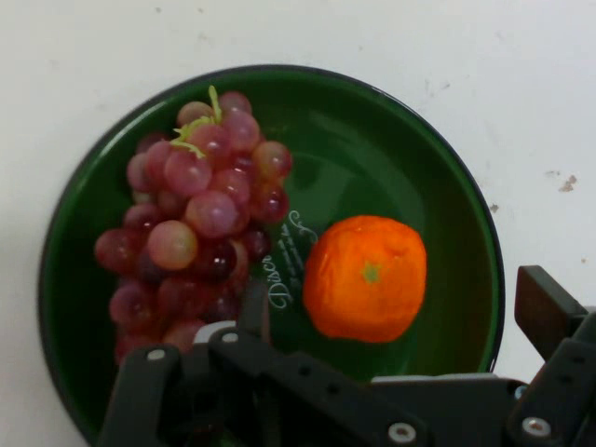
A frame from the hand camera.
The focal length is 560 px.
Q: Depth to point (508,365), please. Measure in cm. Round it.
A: 31
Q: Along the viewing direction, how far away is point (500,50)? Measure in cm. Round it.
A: 32
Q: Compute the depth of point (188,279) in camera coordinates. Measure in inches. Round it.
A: 9
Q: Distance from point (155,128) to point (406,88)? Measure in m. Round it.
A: 0.14
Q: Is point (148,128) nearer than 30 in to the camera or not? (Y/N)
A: Y
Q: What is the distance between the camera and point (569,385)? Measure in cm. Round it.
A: 10
